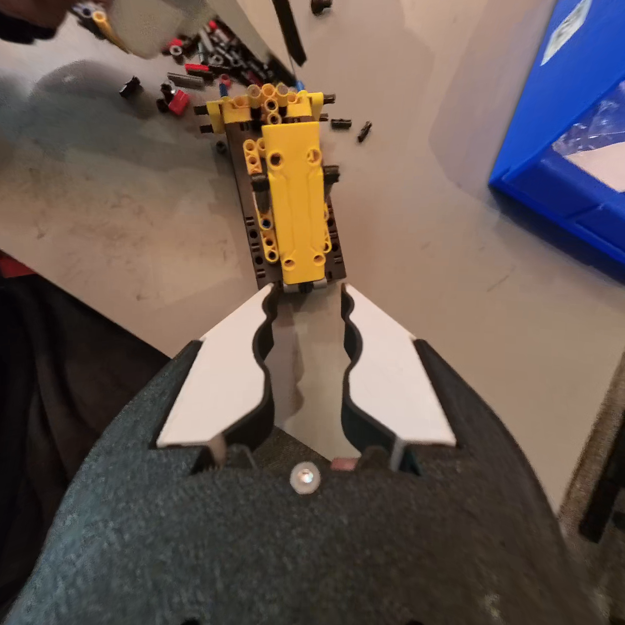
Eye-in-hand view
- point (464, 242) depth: 216 mm
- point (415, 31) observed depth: 225 mm
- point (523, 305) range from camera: 220 mm
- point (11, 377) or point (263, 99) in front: point (263, 99)
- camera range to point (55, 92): 170 mm
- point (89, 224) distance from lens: 168 mm
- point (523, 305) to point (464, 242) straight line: 74 mm
